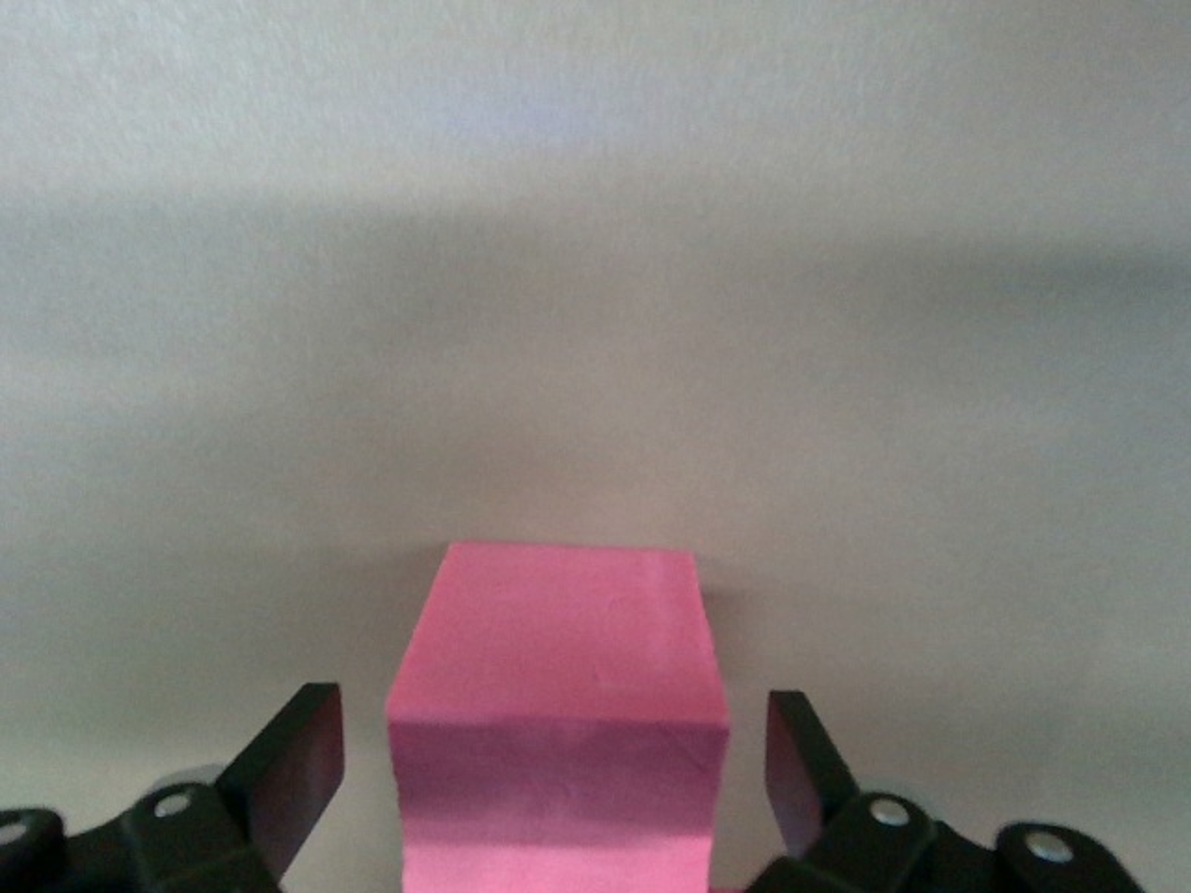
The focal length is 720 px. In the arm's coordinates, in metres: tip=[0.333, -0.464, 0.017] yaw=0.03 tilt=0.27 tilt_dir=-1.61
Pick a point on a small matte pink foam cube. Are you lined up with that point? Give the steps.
Small matte pink foam cube: at (555, 706)
Where the gripper would land: (556, 727)
Gap right in the image ≈ 0.003 m
Gap up in the image ≈ 0.032 m
Image right, in the arm's axes = (cos(yaw), sin(yaw)) = (cos(0.03), sin(0.03)) = (1.000, 0.030)
Image up, in the arm's axes = (-sin(yaw), cos(yaw)) = (-0.030, 1.000)
Move = gap right * image right + gap up * image up = 0.003 * (1.000, 0.030) + 0.032 * (-0.030, 1.000) = (0.002, 0.032) m
Goal = tip + move = (0.333, -0.464) + (0.002, 0.032) = (0.335, -0.432) m
Distance to move = sqrt(0.002^2 + 0.032^2) = 0.032 m
Lined up (within 0.02 m)? 0.032 >= 0.02, so no
